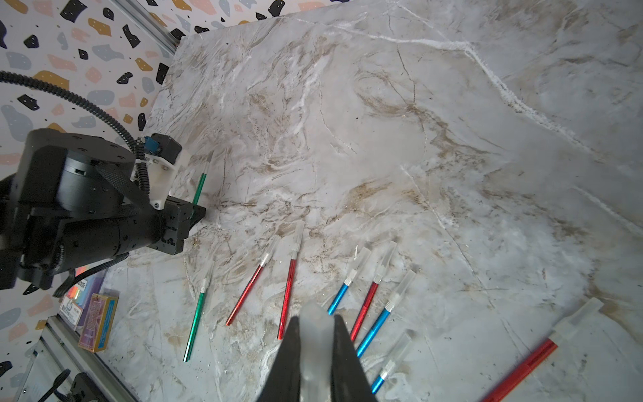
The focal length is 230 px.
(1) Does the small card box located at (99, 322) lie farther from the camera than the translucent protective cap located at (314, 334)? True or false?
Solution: True.
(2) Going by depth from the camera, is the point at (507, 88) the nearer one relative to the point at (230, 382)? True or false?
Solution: True.
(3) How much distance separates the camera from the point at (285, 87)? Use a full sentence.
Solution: Looking through the camera, the point at (285, 87) is about 410 mm away.
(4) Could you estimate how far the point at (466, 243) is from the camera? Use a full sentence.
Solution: The range from the camera to the point at (466, 243) is 240 mm.
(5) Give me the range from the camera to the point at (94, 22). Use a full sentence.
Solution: The point at (94, 22) lies at roughly 524 mm from the camera.
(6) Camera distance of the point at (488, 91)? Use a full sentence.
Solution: The point at (488, 91) sits 270 mm from the camera.
